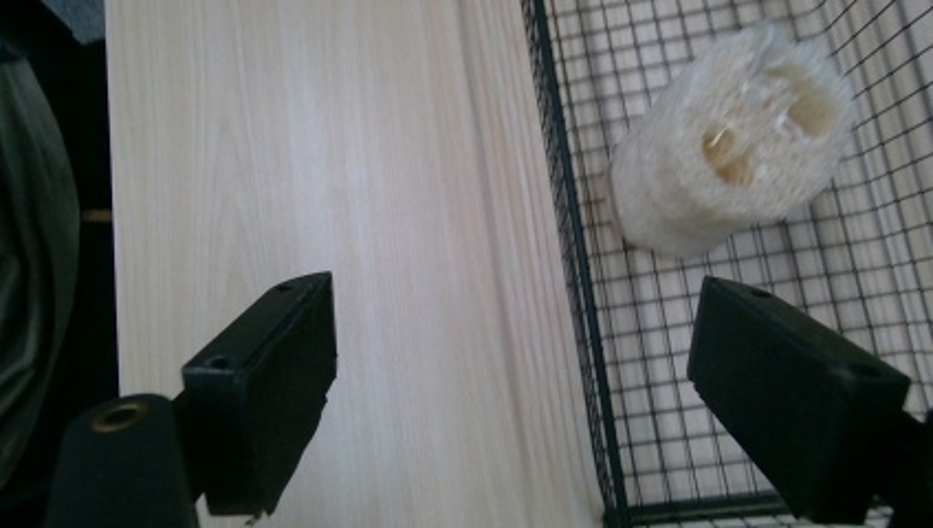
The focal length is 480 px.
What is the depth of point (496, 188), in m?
0.247
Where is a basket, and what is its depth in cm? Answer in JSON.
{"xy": [841, 258], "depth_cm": 22.5}
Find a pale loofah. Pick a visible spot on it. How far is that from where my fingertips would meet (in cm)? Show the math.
Where the fingertips would meet: at (503, 291), depth: about 11.2 cm
Pale loofah: at (727, 159), depth: about 15.9 cm
Ahead = object depth - fingertip depth = 15.9 - 11.2 = 4.7 cm
Right of the fingertips: about 7.8 cm
Down from the fingertips: about -4.1 cm
Straight-line distance = sqrt(ahead^2 + right^2 + down^2) = sqrt(4.7^2 + 7.8^2 + (-4.1)^2) = 10.0 cm
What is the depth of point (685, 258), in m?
0.225
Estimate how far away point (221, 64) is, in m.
0.273
